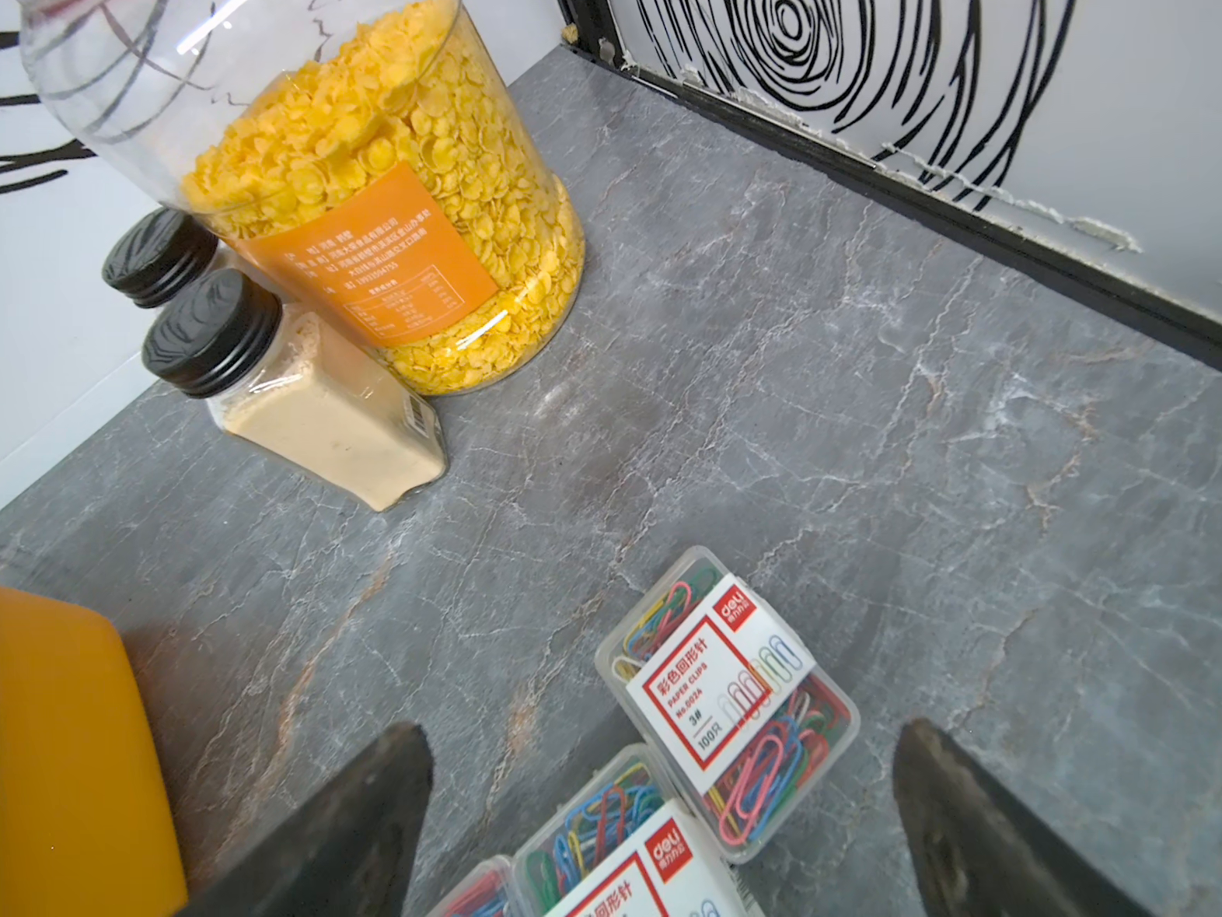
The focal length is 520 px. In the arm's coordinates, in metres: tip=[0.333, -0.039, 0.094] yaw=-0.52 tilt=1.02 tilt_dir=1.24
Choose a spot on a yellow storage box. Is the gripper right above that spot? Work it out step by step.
Yellow storage box: at (52, 827)
Going straight down, the gripper lands at: (728, 757)
Error right in the picture ≈ -0.212 m
Error up in the picture ≈ -0.019 m
Picture right, in the arm's axes = (cos(yaw), sin(yaw)) = (cos(-0.52), sin(-0.52)) = (0.868, -0.497)
Picture up, in the arm's axes = (-sin(yaw), cos(yaw)) = (0.497, 0.868)
Move = error right × picture right + error up × picture up = -0.212 × (0.868, -0.497) + (-0.019) × (0.497, 0.868) = (-0.193, 0.089) m
New position = tip + move = (0.333, -0.039) + (-0.193, 0.089) = (0.140, 0.050) m
Distance to move = √((-0.193)² + 0.089²) = 0.213 m
Lined up (within 0.02 m)? 0.213 ≥ 0.02, so no
